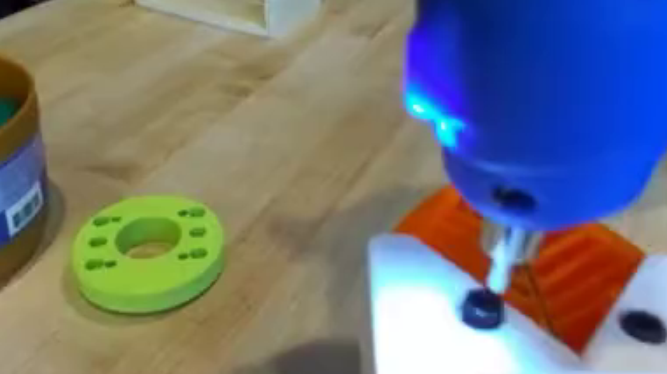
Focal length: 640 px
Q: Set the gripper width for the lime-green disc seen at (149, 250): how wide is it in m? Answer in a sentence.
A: My estimate is 0.08 meters.
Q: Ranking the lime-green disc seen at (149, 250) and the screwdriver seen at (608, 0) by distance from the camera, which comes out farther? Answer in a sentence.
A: The lime-green disc is farther.
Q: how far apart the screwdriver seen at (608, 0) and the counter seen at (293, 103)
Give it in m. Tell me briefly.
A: Straight line: 0.48 meters.
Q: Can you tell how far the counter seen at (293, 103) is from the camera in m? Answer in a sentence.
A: The depth is 0.56 meters.
